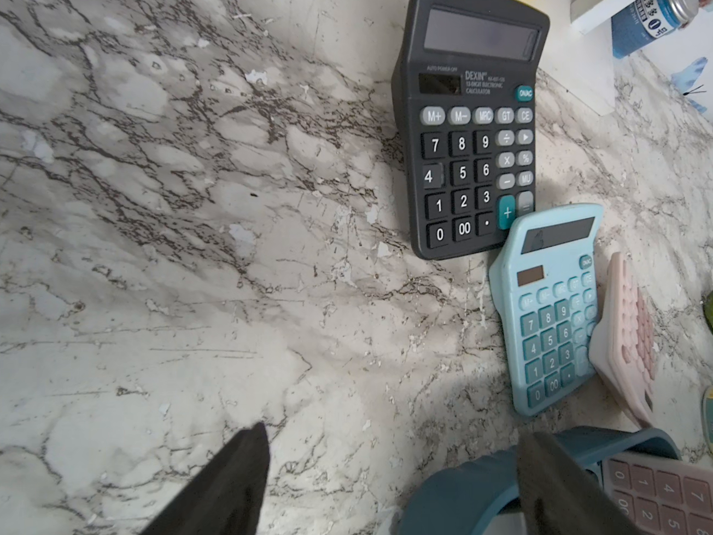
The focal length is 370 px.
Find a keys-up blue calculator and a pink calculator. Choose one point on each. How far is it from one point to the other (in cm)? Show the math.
Keys-up blue calculator: at (541, 275), depth ≈ 28.7 cm
Pink calculator: at (621, 341), depth ≈ 30.1 cm
Offset across the image ≈ 8.8 cm
Depth offset = 30.1 - 28.7 = 1.4 cm
Total distance = √(offset across the image² + depth offset²) = √(8.8² + 1.4²) = 8.9 cm
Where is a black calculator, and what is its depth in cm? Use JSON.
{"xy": [475, 35], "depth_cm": 22.4}
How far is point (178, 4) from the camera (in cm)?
19.6
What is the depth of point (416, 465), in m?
0.23
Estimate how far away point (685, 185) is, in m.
0.55
